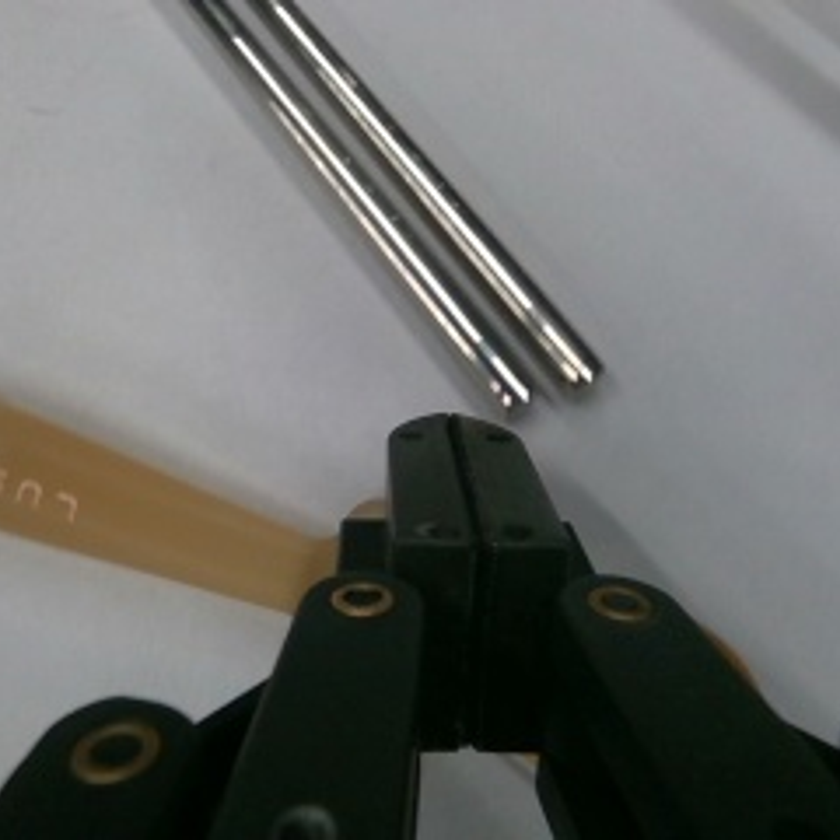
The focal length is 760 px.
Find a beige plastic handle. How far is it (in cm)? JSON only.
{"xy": [50, 502], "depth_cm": 11.0}
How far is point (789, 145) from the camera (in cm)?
13.3
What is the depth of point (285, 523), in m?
0.116
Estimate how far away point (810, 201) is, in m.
0.130
